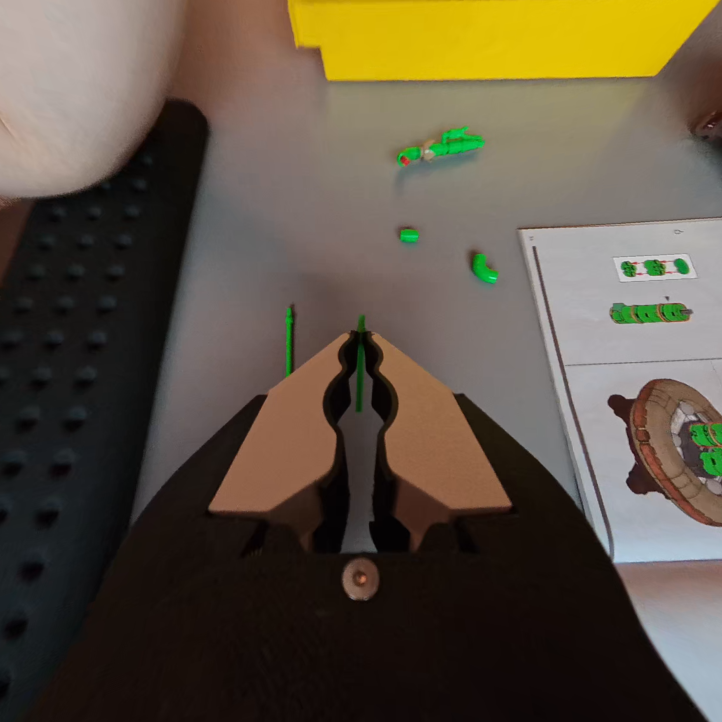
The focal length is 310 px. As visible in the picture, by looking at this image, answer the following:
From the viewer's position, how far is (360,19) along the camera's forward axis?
218 mm

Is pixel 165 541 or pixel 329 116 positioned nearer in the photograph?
pixel 165 541

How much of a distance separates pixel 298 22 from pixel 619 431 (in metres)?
0.337

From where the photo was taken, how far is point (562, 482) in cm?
16.2

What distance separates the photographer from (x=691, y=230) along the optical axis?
7.97 inches

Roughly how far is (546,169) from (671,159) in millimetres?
90

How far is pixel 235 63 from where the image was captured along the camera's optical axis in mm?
272

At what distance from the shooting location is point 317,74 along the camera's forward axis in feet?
0.865

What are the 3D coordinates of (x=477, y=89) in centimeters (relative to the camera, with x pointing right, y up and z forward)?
(9.4, 21.9, 25.0)

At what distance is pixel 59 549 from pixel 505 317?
25.9cm

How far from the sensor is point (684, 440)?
0.162m

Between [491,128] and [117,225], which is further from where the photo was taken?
[491,128]

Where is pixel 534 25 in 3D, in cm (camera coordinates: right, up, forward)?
(12.2, 23.6, 21.6)

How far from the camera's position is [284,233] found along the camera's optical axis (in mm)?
217

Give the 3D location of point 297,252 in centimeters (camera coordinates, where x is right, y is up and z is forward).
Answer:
(-4.3, 7.4, 21.2)

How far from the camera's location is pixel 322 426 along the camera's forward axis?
0.277 ft

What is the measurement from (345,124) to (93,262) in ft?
0.664

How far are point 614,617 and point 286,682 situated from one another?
0.050m

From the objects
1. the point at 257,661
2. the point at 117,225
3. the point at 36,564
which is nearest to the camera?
the point at 257,661

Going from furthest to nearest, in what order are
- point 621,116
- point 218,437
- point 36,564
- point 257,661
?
point 621,116 → point 36,564 → point 218,437 → point 257,661

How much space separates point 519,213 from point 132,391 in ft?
0.875

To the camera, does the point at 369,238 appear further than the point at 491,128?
No

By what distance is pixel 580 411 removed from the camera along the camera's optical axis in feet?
0.561
